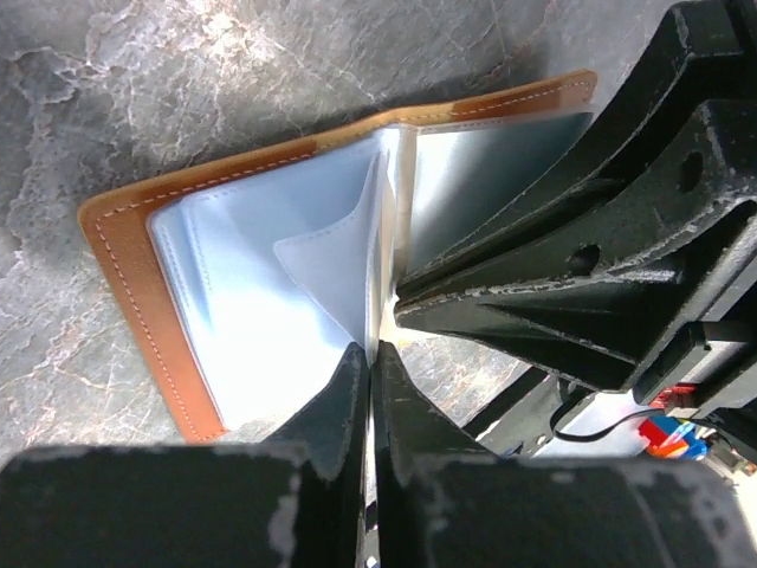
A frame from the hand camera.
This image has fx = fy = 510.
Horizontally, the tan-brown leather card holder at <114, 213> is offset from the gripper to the left.
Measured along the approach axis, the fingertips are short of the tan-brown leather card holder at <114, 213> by 7 mm.
